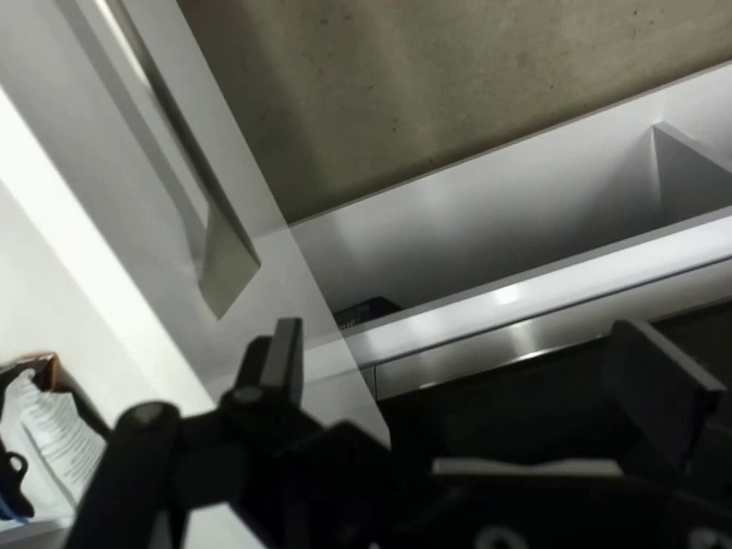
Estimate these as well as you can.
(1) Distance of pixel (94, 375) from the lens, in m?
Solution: Approximately 0.379 meters.
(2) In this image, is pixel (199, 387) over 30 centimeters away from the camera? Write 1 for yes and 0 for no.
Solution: 0
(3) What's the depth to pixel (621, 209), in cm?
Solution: Looks like 96.0 centimeters.
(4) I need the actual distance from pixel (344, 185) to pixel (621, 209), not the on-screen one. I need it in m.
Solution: Approximately 0.485 meters.
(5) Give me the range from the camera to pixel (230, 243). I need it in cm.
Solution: Close to 21.3 centimeters.
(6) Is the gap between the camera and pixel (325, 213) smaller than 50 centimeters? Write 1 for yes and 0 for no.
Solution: 0
